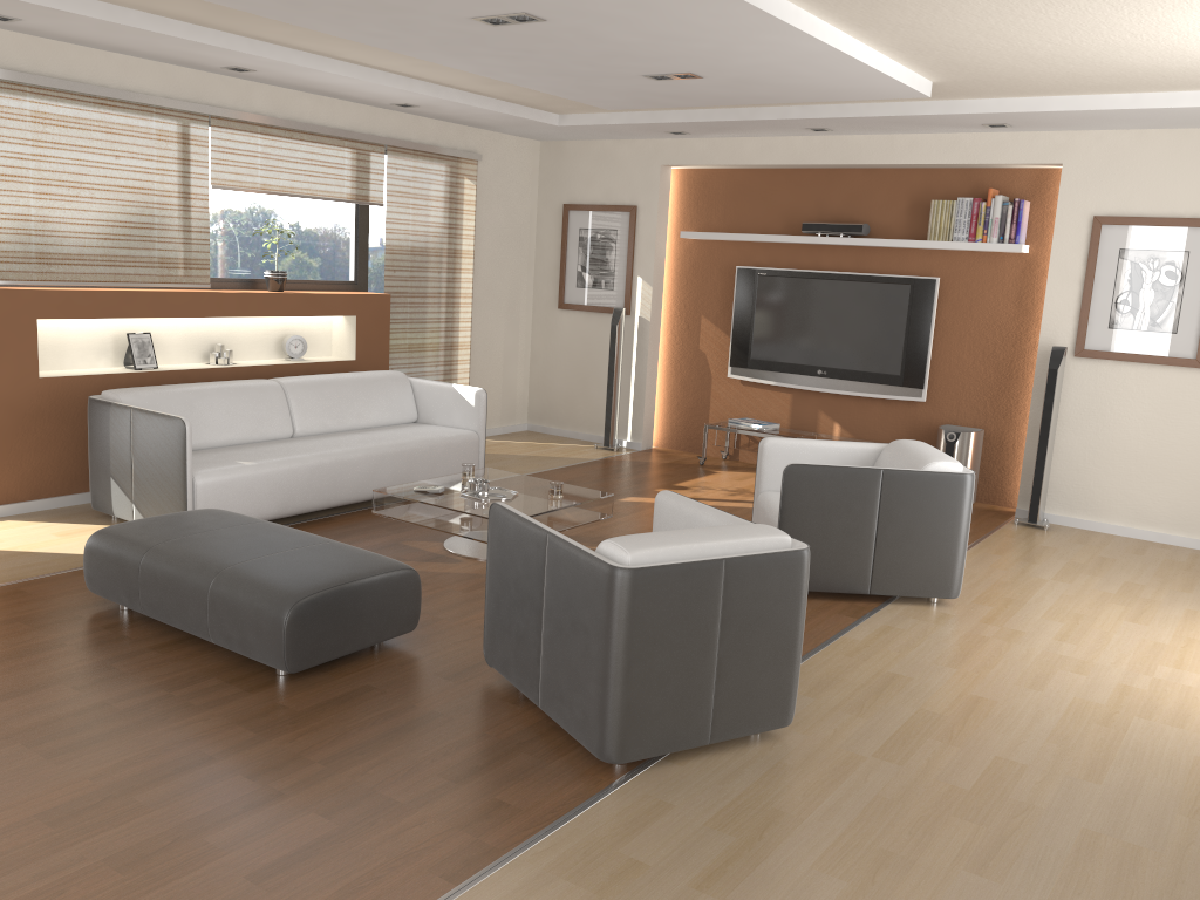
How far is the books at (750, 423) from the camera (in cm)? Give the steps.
Edge pixels: (728, 420), (779, 427)
True size ≈ 39.9 cm
Apparent size = √((779 − 728)² + (427 − 420)²) = 51 px
Focal length ≈ 1040 px
Depth = focal length × true size / apparent size = 1040 × 39.9 / 51 = 813.6 cm
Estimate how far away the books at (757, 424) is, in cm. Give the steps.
Edge pixels: (728, 420), (779, 428)
True size ≈ 40.0 cm
Apparent size = √((779 − 728)² + (428 − 420)²) = 52 px
Depth = focal length × true size / apparent size = 1040 × 40.0 / 52 = 800.0 cm
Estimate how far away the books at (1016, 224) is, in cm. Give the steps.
Edge pixels: (1019, 198), (1014, 244)
True size ≈ 30.9 cm
Apparent size = √((1019 − 1014)² + (244 − 198)²) = 46 px
Depth = focal length × true size / apparent size = 1040 × 30.9 / 46 = 698.6 cm
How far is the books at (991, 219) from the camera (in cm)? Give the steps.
Edge pixels: (992, 188), (986, 242)
True size ≈ 37.0 cm
Apparent size = √((992 − 986)² + (242 − 188)²) = 54 px
Depth = focal length × true size / apparent size = 1040 × 37.0 / 54 = 712.6 cm
